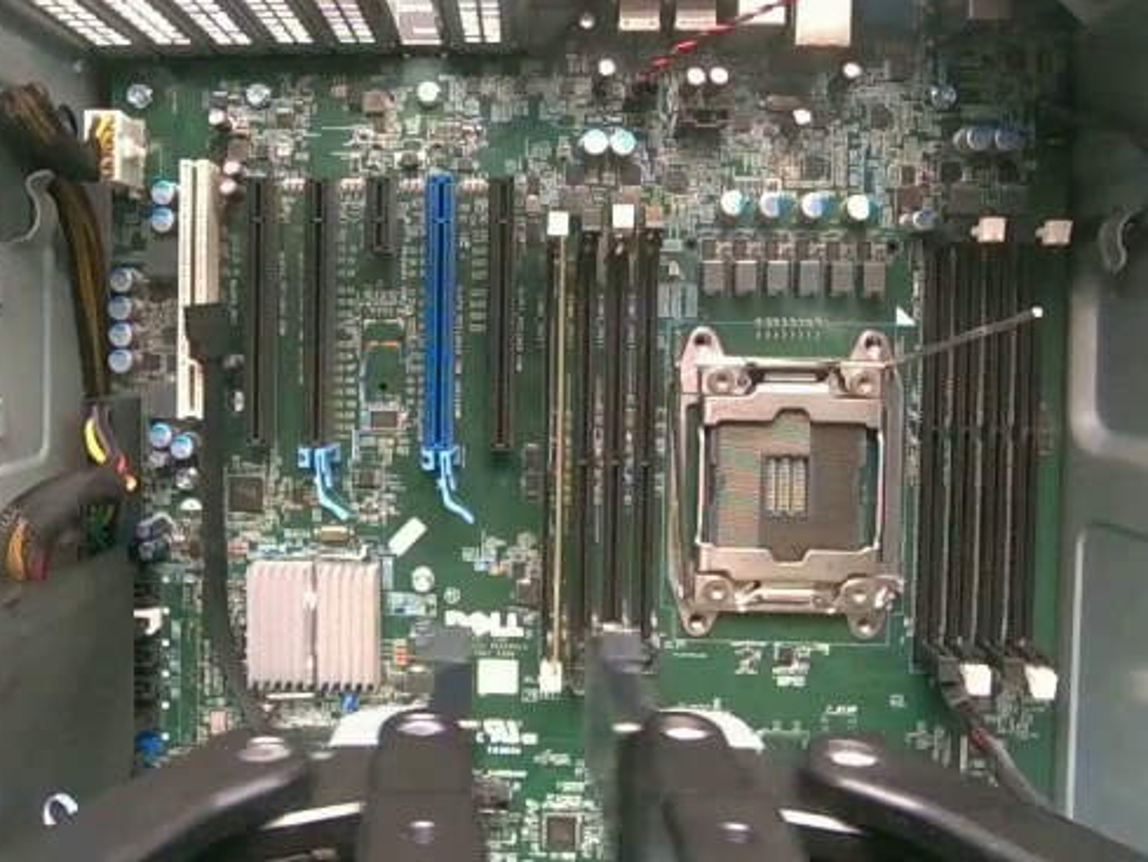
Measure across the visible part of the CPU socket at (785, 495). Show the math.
True span ≈ 8.3 cm
Opposite edges: (784, 610), (787, 359)
Span in the image = √((787 − 784)² + (610 − 359)²) = 251 px
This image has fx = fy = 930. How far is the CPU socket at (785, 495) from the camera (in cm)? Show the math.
Depth = focal length × true span ÷ span in the image = 930 × 8.3 ÷ 251 = 30.8 cm
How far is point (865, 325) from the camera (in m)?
0.308
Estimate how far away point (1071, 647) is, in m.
0.300
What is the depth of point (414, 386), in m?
0.316
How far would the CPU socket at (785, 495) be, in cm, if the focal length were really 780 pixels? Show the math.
Depth = focal length × true span ÷ span in the image = 780 × 8.3 ÷ 251 = 25.8 cm
